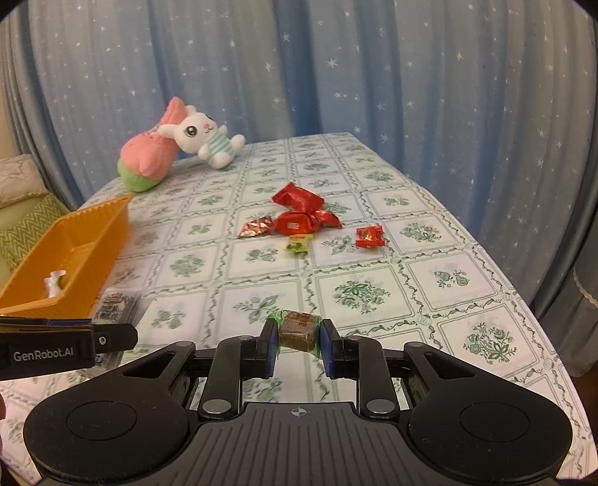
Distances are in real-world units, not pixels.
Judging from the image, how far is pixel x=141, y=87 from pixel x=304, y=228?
Approx. 92.6 cm
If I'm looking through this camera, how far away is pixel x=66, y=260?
Approx. 40.2 cm
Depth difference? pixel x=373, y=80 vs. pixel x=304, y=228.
Approx. 34.2 cm
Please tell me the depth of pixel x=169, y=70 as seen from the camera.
Approx. 77.2 cm
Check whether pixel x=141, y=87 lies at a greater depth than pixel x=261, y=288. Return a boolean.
True
